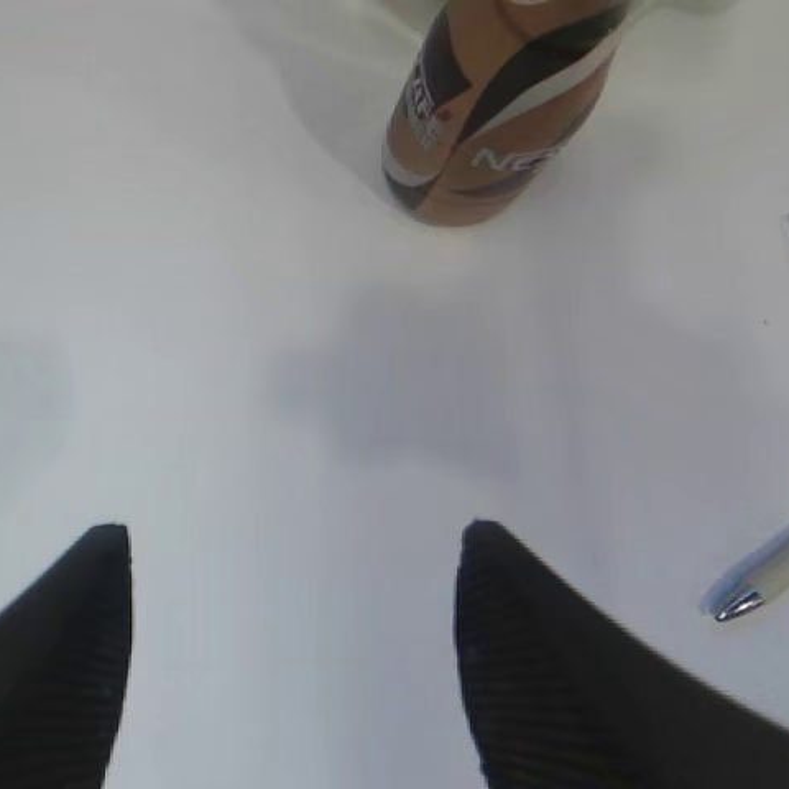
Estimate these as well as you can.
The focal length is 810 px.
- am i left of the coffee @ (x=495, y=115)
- Yes
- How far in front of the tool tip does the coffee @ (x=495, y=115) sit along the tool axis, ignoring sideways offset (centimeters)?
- Roughly 15.5 centimetres ahead of the tips.
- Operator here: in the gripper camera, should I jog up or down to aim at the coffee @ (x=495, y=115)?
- Shift up.
